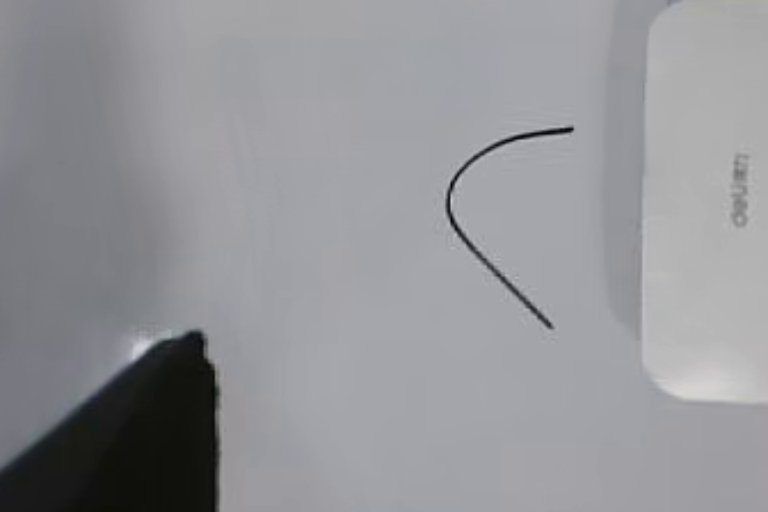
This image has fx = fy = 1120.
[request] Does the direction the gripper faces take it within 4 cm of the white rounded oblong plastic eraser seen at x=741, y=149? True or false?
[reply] false
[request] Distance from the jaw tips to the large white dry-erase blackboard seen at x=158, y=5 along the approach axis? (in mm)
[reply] 339 mm
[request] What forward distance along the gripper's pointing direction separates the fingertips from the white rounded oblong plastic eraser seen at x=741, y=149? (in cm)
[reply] 22.5 cm
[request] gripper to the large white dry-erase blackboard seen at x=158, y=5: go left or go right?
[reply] left
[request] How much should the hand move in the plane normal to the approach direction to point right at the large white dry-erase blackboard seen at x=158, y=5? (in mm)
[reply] left 128 mm; down 52 mm
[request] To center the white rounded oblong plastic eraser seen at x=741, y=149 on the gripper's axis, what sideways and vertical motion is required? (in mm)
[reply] right 82 mm; down 68 mm
